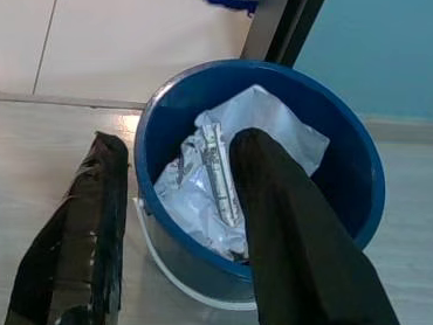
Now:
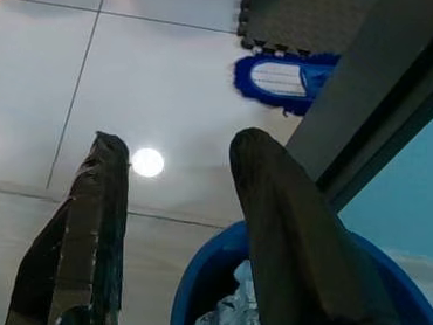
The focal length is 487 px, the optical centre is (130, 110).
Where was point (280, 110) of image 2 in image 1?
[244, 12]
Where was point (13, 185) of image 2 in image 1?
[1, 94]
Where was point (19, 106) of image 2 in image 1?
[1, 28]
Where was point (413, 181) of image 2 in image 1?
[343, 28]
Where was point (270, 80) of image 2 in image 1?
out of view
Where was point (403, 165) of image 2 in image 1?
[331, 11]
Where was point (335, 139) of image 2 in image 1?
[278, 6]
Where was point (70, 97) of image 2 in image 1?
[48, 17]
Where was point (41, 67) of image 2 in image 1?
out of view
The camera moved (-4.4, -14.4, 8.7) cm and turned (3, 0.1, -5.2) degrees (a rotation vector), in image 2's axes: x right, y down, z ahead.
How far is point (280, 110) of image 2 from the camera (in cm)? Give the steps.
Same point in image 1: (244, 12)
Lens distortion: small
With the camera's turn undone = (244, 12) rotated by (-3, -0.1, 5.2) degrees = (249, 49)
Parallax in y = 49 - 110 = -61 px
Pixels from centre = 49 - 110 = -61 px
Depth = (focal length * move down - pixels from centre * move ahead) / parallax = (487 * (-14.4) - (-61) * 8.7) / (-61) = (-7012.8 - (-530.7)) / (-61) = -6482.1 / (-61) = 106.3 cm
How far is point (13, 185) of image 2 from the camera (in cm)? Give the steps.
Same point in image 1: (1, 94)
Lens distortion: small
With the camera's turn undone = (1, 94) rotated by (-3, -0.1, 5.2) degrees = (1, 108)
Parallax in y = 108 - 185 = -77 px
Pixels from centre = 108 - 110 = -2 px
Depth = (focal length * move down - pixels from centre * move ahead) / parallax = (487 * (-14.4) - (-2) * 8.7) / (-77) = (-7012.8 - (-17.4)) / (-77) = -6995.4 / (-77) = 90.8 cm
